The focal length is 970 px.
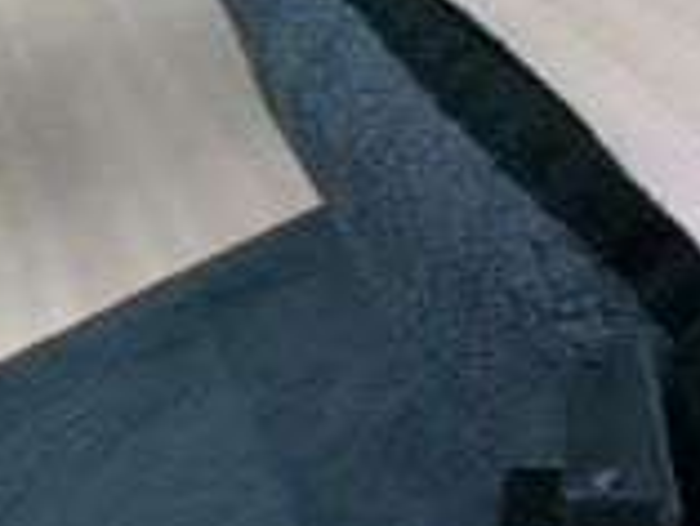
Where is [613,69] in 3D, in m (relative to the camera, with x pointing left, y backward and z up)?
(-0.078, -0.283, 0.058)

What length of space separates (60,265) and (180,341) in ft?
0.21

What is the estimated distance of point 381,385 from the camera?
0.22 meters

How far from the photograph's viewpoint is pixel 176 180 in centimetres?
31.0

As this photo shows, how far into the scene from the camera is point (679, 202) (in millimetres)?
237

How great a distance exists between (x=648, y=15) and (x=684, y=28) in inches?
0.56

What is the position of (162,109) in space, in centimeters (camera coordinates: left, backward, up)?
(5.7, -34.0, 4.9)

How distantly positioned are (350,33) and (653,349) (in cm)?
9.2

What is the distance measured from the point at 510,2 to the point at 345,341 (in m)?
0.15

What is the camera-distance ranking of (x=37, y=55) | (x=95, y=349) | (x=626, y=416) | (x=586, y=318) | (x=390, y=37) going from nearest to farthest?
(x=626, y=416), (x=586, y=318), (x=390, y=37), (x=95, y=349), (x=37, y=55)

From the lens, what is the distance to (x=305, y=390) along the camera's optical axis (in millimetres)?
226

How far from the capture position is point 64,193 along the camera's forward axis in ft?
1.06

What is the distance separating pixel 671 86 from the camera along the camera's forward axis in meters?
0.27

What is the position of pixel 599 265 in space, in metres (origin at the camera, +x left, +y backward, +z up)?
(-0.029, -0.111, 0.000)

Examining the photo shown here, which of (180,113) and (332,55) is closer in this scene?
(332,55)

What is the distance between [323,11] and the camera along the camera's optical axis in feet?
0.58

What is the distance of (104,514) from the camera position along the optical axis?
0.731 feet

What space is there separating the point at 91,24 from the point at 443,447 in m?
0.26

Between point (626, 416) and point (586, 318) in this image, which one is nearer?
point (626, 416)

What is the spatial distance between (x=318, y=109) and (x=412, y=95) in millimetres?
24

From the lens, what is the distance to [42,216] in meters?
0.32

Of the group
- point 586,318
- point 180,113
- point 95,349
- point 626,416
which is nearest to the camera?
point 626,416
